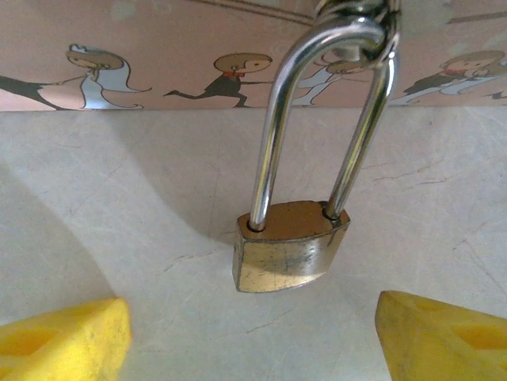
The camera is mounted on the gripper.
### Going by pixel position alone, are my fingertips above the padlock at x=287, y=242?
no

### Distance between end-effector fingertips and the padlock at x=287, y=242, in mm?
28 mm

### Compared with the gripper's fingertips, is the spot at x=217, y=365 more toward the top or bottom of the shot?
bottom

